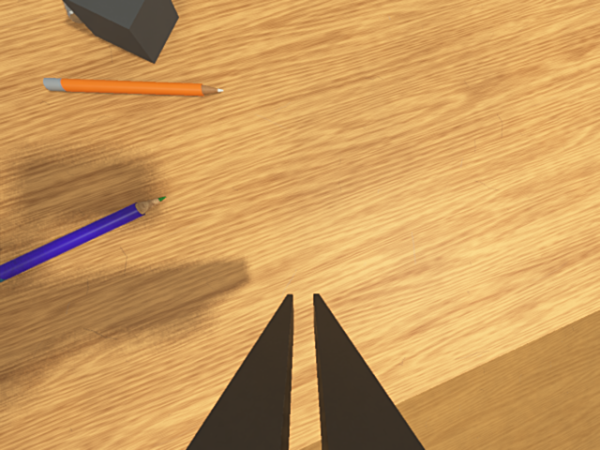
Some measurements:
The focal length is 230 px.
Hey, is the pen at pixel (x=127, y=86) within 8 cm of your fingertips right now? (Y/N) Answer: N
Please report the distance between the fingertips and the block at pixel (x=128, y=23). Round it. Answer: Roughly 19 cm.
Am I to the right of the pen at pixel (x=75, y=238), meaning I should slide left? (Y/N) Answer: Y
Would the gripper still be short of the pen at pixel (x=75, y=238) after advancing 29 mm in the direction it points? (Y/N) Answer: Y
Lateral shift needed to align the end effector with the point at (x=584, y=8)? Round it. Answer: About 23 cm right, I think.
